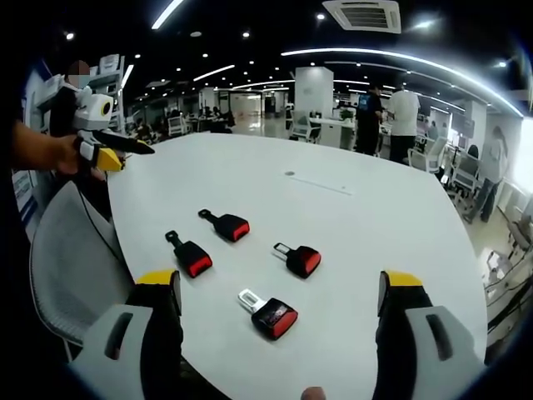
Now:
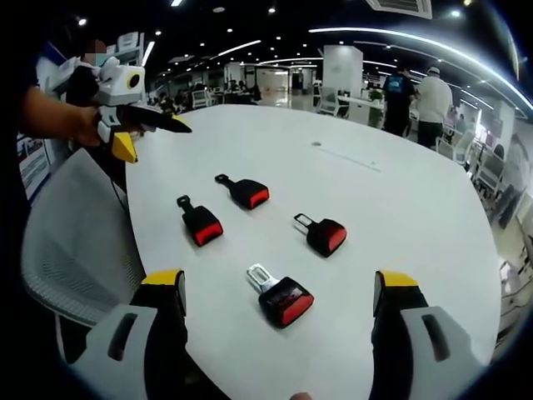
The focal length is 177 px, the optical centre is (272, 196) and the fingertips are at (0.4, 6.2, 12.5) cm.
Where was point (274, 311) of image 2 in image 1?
[266, 327]
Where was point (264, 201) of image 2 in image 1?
[245, 234]
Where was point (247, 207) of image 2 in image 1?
[231, 239]
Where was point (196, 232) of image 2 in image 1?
[189, 265]
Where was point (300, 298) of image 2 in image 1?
[286, 314]
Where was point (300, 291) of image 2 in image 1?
[285, 308]
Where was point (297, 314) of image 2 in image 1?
[285, 328]
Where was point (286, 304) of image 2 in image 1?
[275, 320]
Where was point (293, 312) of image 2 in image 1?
[282, 326]
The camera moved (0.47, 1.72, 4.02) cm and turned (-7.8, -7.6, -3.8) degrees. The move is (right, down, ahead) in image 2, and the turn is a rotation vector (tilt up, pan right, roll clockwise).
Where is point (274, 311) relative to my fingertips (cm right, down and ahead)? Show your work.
Same point in image 1: (266, 327)
Lens distortion: too large to triangulate
Estimated depth: about 15.7 cm
Right of the camera: about 0.2 cm
Down from the camera: about 12.0 cm
Offset = (right, down, depth) - fingertips = (0.2, 12.0, 15.7) - (0.4, 6.2, 12.5) = (-0.2, 5.8, 3.2) cm
Would the fingertips close on that exact spot? no
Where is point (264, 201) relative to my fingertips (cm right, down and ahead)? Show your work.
Same point in image 1: (245, 234)
Lens distortion: small
With the camera's turn undone = (245, 234) rotated by (7.8, 7.6, 3.8) degrees = (267, 208)
Shift in y = 208 - 201 = 7 px, too small to triangulate
Estimated depth: about 34.4 cm
Right of the camera = (x - centre x) * depth / focal length = (264 - 272) * 34.4 / 177 = -1.6 cm
Down from the camera = (y - centre y) * depth / focal length = (201 - 196) * 34.4 / 177 = 1.0 cm
Offset = (right, down, depth) - fingertips = (-1.6, 1.0, 34.4) - (0.4, 6.2, 12.5) = (-2.0, -5.2, 21.9) cm
Would the fingertips close on that exact spot? no
